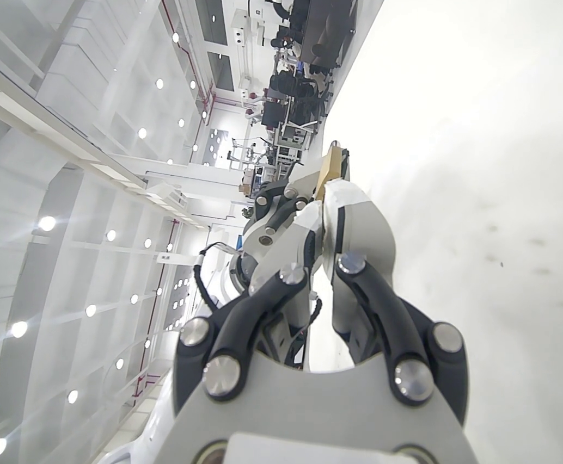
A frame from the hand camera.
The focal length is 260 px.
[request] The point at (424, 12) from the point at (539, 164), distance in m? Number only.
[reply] 0.22
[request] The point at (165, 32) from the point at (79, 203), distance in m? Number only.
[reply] 3.47
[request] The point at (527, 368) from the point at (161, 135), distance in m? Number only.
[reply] 6.43
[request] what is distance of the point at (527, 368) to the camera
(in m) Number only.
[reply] 0.11
